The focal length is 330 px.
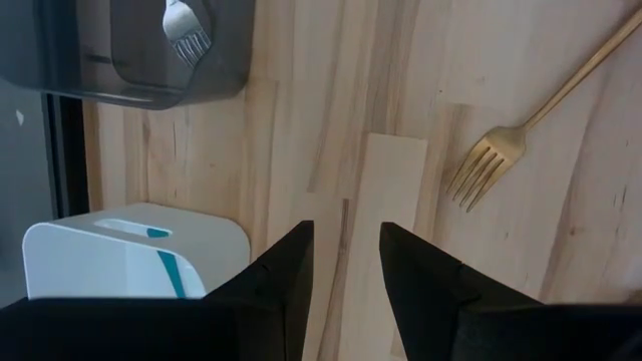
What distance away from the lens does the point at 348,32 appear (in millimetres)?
221

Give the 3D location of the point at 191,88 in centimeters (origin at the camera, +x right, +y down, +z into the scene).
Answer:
(-7.2, -5.2, 17.7)

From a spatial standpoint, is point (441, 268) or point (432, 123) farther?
point (432, 123)

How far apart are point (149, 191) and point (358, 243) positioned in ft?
0.610

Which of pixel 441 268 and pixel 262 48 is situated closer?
pixel 441 268

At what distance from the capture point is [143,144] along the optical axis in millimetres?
275

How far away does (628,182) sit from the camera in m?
0.202

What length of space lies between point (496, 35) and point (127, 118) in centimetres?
28.5

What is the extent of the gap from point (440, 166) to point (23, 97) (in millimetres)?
354

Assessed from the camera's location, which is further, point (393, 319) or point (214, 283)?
point (393, 319)

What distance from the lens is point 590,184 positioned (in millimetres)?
207

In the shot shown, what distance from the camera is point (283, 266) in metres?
0.072

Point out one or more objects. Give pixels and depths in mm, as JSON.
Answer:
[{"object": "gold fork", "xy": [522, 135], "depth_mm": 209}]

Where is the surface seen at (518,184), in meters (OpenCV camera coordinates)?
(0.131, 0.000, 0.217)

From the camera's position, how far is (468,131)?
217mm

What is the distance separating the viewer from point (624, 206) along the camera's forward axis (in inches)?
8.08

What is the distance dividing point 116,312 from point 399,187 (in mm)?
215

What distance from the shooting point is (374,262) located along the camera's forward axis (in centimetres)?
25.0
